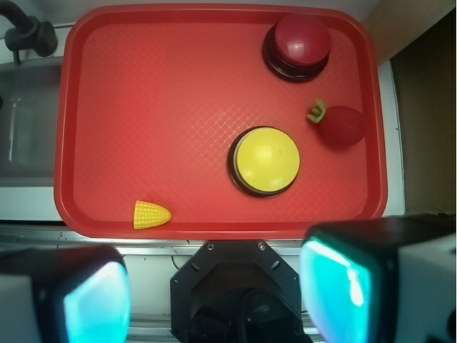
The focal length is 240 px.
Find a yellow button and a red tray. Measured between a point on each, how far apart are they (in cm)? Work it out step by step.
Yellow button: pixel (266, 159), depth ≈ 25.6 cm
Red tray: pixel (143, 107), depth ≈ 29.2 cm
Gap in the image plane ≈ 16.0 cm
Depth gap = 29.2 - 25.6 = 3.6 cm
Distance = sqrt(gap in the image plane^2 + depth gap^2) = sqrt(16.0^2 + 3.6^2) = 16.4 cm
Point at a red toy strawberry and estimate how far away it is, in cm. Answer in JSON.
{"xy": [340, 126], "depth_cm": 25.7}
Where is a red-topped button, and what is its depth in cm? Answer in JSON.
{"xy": [298, 43], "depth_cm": 26.4}
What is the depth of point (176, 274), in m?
0.268
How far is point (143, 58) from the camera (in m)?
0.297
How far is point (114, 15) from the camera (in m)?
0.290
